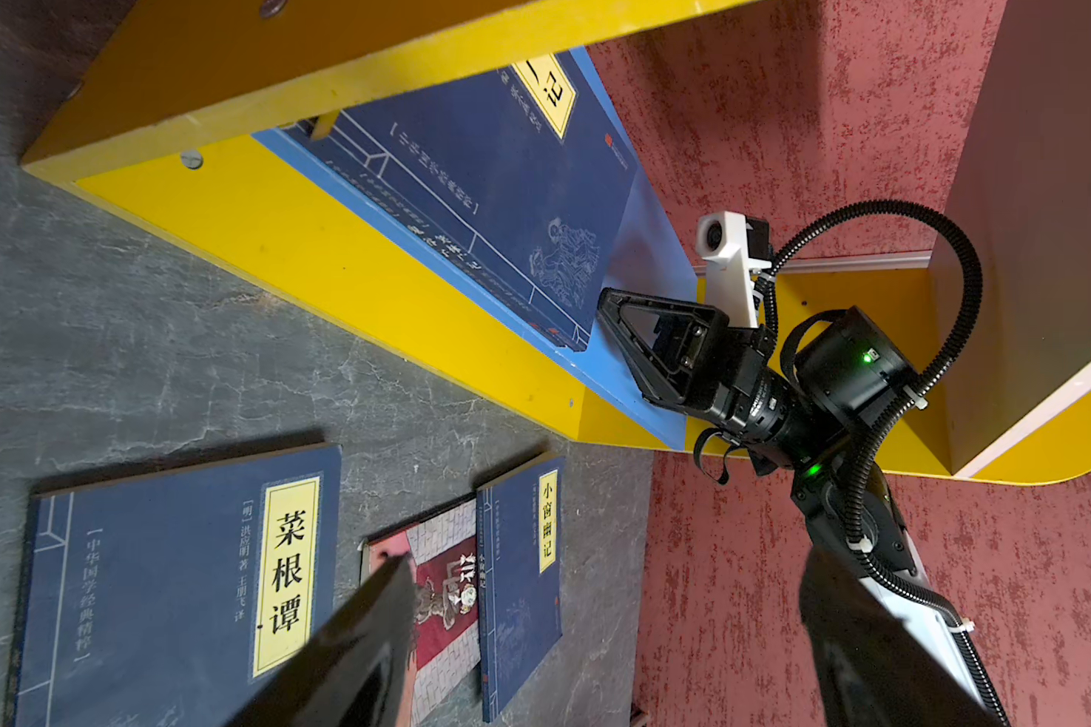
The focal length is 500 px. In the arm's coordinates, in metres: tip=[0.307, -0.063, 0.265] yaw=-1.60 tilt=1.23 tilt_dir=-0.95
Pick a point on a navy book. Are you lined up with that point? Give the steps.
Navy book: at (177, 569)
Spot straight below the gripper: (7, 475)
Gap right in the image ≈ 0.056 m
Gap up in the image ≈ -0.049 m
Image right, in the arm's axes = (cos(yaw), sin(yaw)) = (cos(-1.60), sin(-1.60)) = (-0.029, -1.000)
Image up, in the arm's axes = (-sin(yaw), cos(yaw)) = (1.000, -0.029)
Move = gap right * image right + gap up * image up = 0.056 * (-0.029, -1.000) + (-0.049) * (1.000, -0.029) = (-0.051, -0.055) m
New position = tip + move = (0.307, -0.063) + (-0.051, -0.055) = (0.256, -0.118) m
Length of the move = sqrt((-0.051)^2 + (-0.055)^2) = 0.075 m
Lined up (within 0.02 m)? 0.075 >= 0.02, so no
